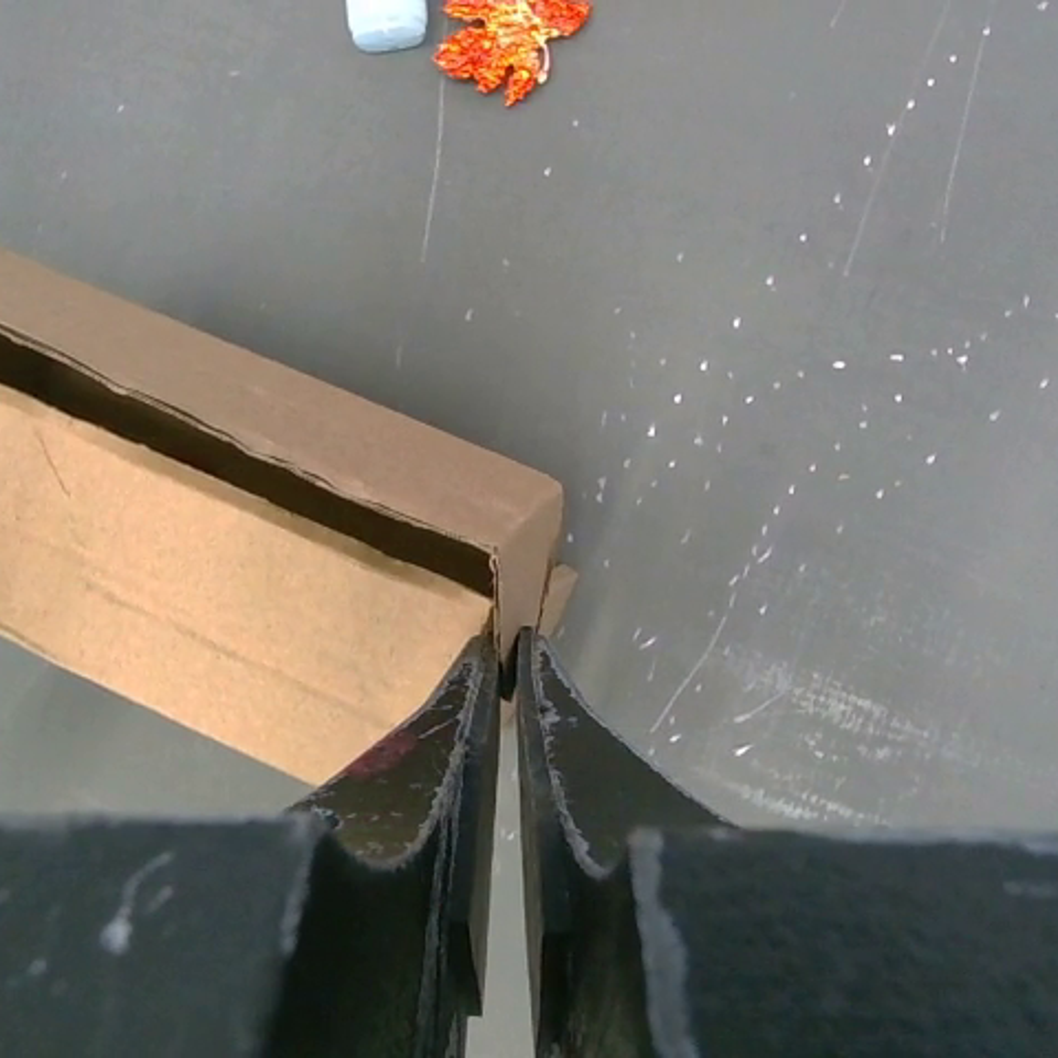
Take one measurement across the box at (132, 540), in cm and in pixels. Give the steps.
True span: about 7.1 cm
Edge pixels: (77, 673), (216, 340)
Span in the image = sqrt((216 - 77)^2 + (673 - 340)^2) = 361 px
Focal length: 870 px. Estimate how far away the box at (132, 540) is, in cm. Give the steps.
Depth = focal length * true span / span in the image = 870 * 7.1 / 361 = 17.1 cm
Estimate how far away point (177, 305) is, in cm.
26.7
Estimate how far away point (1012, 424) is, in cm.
23.7
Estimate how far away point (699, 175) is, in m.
0.249
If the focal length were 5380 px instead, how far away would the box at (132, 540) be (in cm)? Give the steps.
Depth = focal length * true span / span in the image = 5380 * 7.1 / 361 = 105.8 cm
